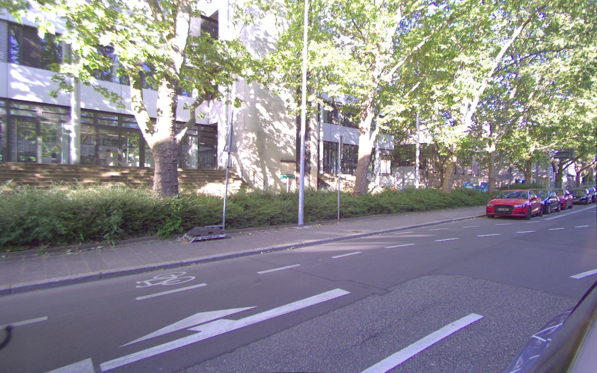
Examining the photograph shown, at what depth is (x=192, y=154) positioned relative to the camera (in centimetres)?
2248

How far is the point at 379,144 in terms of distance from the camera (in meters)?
28.9

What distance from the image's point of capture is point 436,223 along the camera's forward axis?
12.9 meters

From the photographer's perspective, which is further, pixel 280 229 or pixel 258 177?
pixel 258 177

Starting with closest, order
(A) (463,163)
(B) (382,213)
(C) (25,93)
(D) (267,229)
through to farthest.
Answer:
(D) (267,229)
(B) (382,213)
(C) (25,93)
(A) (463,163)

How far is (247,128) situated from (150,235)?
40.6 feet

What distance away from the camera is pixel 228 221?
9321mm

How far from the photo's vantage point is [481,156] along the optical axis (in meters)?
50.0

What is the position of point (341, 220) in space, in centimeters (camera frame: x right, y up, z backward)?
(184, -141, -1199)

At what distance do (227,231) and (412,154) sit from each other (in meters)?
37.8

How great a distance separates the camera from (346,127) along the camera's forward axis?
104 feet

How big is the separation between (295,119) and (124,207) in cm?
1506

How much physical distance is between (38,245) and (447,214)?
52.5 ft

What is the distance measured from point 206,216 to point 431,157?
46912 mm

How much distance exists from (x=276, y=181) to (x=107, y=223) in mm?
13476

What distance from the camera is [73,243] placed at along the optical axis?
668 cm

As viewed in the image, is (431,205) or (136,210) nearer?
(136,210)

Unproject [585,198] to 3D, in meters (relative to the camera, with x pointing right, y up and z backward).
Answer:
(25.72, -1.35, -27.30)

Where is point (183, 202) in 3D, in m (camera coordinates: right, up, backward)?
(-3.01, -0.52, -8.41)

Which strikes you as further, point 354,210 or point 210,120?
point 210,120

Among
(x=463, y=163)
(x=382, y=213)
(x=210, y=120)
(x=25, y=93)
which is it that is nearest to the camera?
(x=382, y=213)

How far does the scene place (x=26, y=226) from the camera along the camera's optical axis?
20.2ft

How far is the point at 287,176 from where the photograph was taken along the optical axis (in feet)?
67.6
